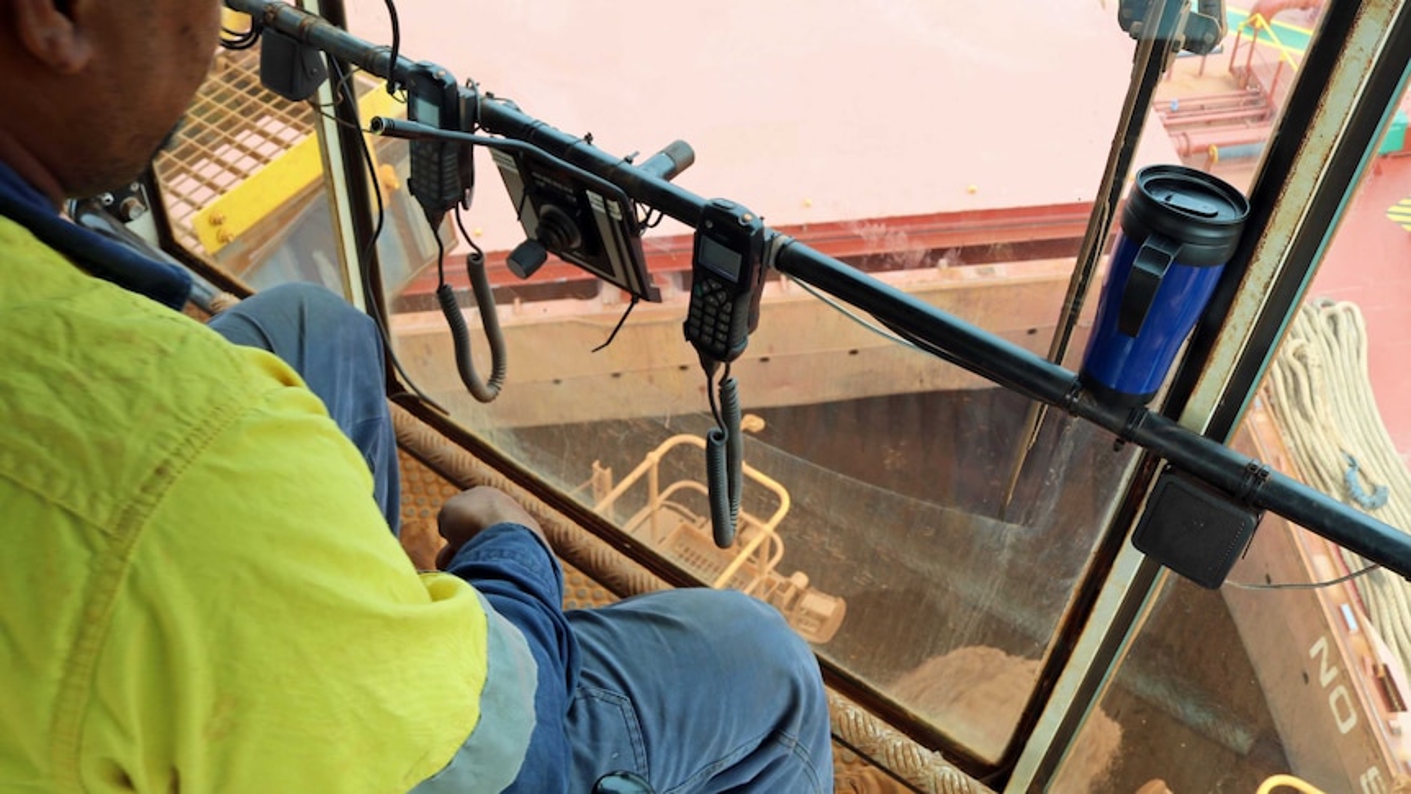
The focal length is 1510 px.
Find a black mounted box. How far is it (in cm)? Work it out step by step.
Location: (1194, 527)
Edge pixels: (1146, 505), (1243, 552)
Span in pixels = √((1243 - 1146)² + (552 - 505)²) = 108 px
Physical span ≈ 8.3 cm
Depth = focal length · physical span / span in pixels = 1510 · 8.3 / 108 = 116.0 cm
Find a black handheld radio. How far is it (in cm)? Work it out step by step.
Location: (725, 280)
Edge pixels: (717, 360), (732, 202)
Span in pixels = √((732 - 717)² + (360 - 202)²) = 159 px
Physical span ≈ 13.1 cm
Depth = focal length · physical span / span in pixels = 1510 · 13.1 / 159 = 124.4 cm
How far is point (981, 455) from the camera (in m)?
1.62
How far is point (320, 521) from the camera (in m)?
0.80
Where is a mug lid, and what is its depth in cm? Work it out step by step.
Location: (1187, 212)
Edge pixels: (1131, 192), (1241, 231)
Span in pixels = √((1241 - 1131)² + (231 - 192)²) = 117 px
Physical span ≈ 8.2 cm
Depth = focal length · physical span / span in pixels = 1510 · 8.2 / 117 = 105.8 cm
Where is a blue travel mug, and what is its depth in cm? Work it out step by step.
Location: (1159, 279)
Edge pixels: (1108, 401), (1203, 172)
Span in pixels = √((1203 - 1108)² + (401 - 172)²) = 248 px
Physical span ≈ 17.8 cm
Depth = focal length · physical span / span in pixels = 1510 · 17.8 / 248 = 108.4 cm
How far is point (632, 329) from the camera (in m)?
1.85
